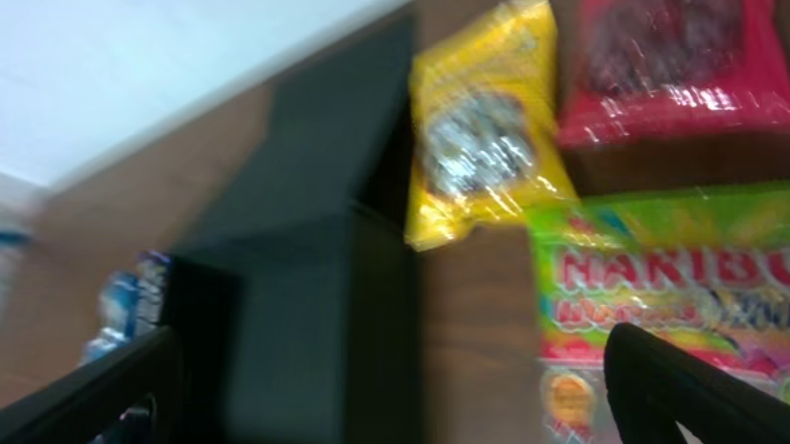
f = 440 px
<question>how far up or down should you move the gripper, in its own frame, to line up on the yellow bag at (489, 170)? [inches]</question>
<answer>You'd move 0.9in down.</answer>
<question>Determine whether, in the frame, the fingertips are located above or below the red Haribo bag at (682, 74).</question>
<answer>In the frame, the fingertips are below the red Haribo bag at (682, 74).</answer>
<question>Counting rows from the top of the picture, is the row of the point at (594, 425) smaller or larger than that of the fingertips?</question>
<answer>The row number is larger for the point at (594, 425).</answer>
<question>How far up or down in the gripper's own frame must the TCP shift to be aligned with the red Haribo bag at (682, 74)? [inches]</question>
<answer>You'd move 1.5in up.</answer>
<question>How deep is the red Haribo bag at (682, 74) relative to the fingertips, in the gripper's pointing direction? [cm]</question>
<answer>15.6cm.</answer>
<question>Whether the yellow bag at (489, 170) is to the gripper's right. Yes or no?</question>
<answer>Yes</answer>
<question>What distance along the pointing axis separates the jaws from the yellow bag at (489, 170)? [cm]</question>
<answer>Roughly 17.9cm ahead of the tips.</answer>
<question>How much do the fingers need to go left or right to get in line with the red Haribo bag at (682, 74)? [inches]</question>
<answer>Probably 5.9in to the right.</answer>
